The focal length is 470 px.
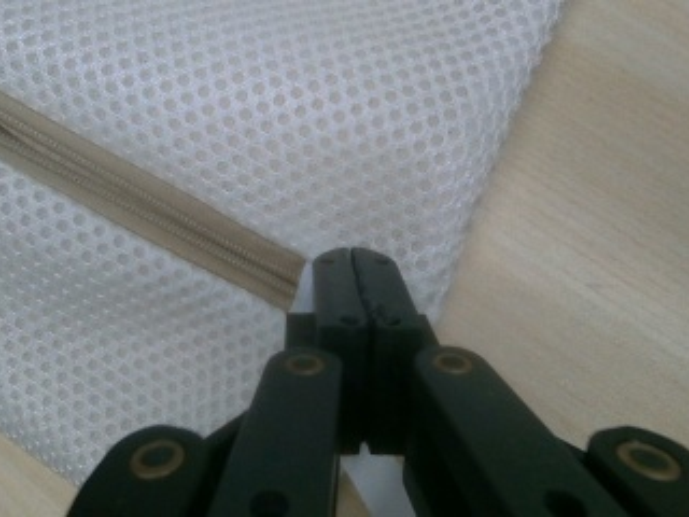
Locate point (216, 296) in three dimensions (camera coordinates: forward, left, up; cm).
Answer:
(10.0, 2.8, -0.8)

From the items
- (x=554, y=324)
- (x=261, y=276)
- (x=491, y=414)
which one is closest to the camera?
(x=491, y=414)

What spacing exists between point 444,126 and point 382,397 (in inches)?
2.38

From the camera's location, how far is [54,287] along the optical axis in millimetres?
105

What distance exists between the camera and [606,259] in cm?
12.7

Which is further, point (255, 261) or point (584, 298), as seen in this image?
point (584, 298)

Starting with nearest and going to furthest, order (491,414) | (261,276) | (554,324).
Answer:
(491,414) < (261,276) < (554,324)

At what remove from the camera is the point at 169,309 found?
0.101 metres

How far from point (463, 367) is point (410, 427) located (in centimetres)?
1.2

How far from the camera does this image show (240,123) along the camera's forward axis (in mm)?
105

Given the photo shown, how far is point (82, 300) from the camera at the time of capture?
4.10 inches

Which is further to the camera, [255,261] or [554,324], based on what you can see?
[554,324]

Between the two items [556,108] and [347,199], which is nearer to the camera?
[347,199]

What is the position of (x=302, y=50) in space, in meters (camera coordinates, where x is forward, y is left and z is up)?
(0.111, 0.010, 0.050)

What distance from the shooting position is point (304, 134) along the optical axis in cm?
10.3

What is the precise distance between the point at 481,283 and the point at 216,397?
2.91 inches

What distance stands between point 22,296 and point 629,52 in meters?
0.169

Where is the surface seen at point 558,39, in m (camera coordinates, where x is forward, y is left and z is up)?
(0.130, -0.057, 0.059)

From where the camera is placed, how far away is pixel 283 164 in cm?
10.3

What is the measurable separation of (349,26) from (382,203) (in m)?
0.051

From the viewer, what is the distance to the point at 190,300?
0.330ft

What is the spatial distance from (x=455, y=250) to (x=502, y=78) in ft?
0.132

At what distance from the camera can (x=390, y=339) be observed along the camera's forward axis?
0.071m
